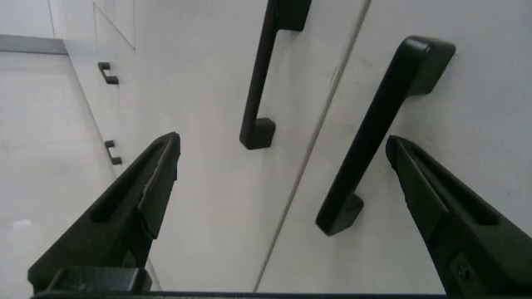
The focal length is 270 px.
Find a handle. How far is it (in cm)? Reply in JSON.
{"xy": [424, 53], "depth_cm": 10.0}
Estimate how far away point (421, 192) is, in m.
0.095
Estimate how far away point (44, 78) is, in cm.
141.0
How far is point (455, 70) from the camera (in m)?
0.107
